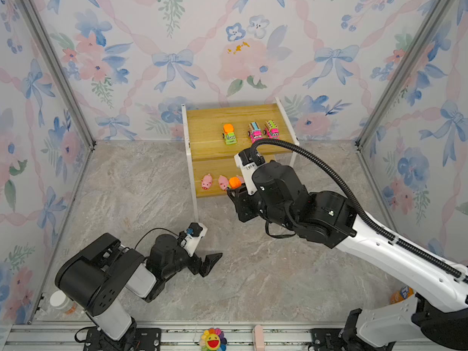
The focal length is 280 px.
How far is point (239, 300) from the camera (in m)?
0.830
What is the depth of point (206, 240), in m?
0.949
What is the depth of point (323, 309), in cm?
81.3
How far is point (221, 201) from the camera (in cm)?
104.1
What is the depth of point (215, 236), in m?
0.956
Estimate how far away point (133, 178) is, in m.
1.110
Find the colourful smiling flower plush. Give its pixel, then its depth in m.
(213, 341), 0.759 m
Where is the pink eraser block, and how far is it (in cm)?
(260, 345), 72.7 cm
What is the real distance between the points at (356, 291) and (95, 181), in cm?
97.0
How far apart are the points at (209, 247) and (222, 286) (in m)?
0.132
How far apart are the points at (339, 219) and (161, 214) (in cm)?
68.4
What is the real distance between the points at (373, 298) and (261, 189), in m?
0.640
